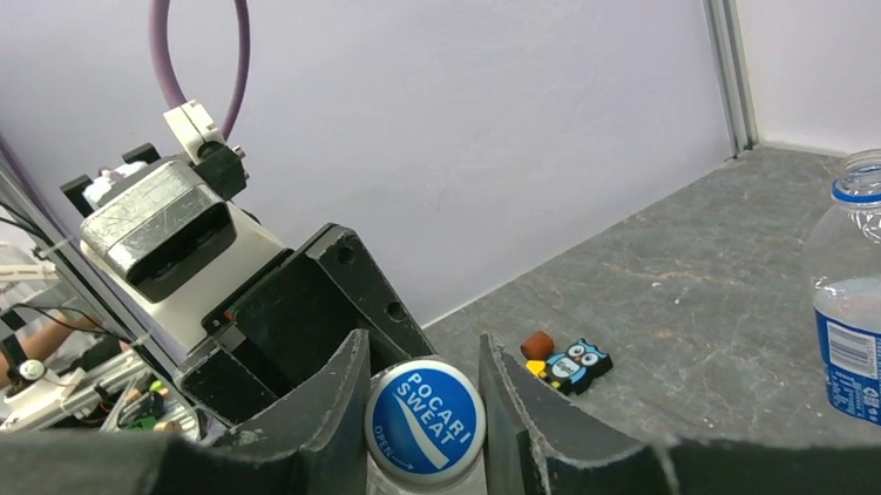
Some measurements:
<question>Would the white cap near x=424, y=416 need a longer hook than the bottle near x=869, y=243 to pull it in to the camera?</question>
<answer>no</answer>
<question>If this photo were flipped upside down, would the bottle near x=869, y=243 appear above the white cap near x=424, y=416?</question>
<answer>no</answer>
<question>Counting the bottle near x=869, y=243 and the white cap near x=424, y=416, how many lie further left in the image than the white cap near x=424, y=416: none or one?</question>
<answer>none</answer>
<question>To keep a napkin apart from the bottle near x=869, y=243, which side of the photo, right or left, should it be placed on?</question>
<answer>left</answer>
<question>Which of the bottle near x=869, y=243 or the white cap near x=424, y=416 would a wiper moving downward from the image's top border reach sooner?</question>
<answer>the bottle</answer>
